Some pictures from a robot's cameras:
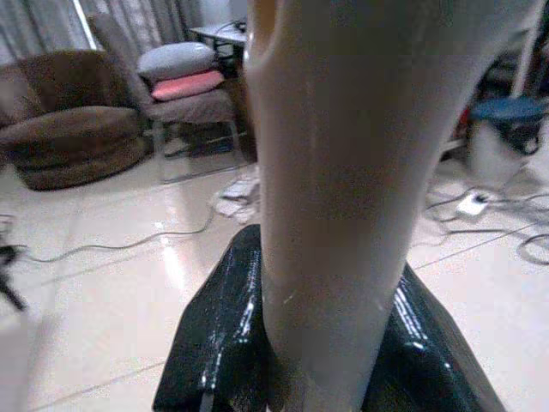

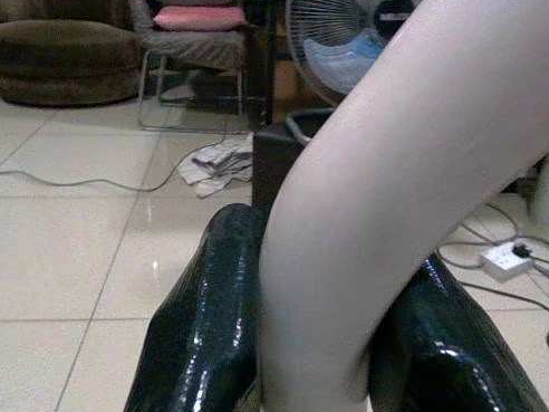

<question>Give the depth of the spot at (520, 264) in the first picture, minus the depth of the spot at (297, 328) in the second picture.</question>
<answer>94.8 cm</answer>
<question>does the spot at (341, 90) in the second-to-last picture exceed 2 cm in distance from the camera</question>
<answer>yes</answer>
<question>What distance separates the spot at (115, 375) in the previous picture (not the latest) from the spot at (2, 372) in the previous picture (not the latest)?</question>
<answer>about 32.5 cm</answer>
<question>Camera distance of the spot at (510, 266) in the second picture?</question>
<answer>about 105.5 cm</answer>
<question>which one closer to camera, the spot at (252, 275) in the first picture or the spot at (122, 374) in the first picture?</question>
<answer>the spot at (252, 275) in the first picture</answer>
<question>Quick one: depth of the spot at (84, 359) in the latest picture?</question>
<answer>about 86.3 cm</answer>
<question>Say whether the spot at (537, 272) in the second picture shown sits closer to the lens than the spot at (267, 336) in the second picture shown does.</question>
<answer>no</answer>
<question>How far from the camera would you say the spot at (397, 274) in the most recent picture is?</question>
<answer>about 6.4 cm</answer>
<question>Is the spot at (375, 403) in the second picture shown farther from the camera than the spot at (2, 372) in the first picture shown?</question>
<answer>no</answer>
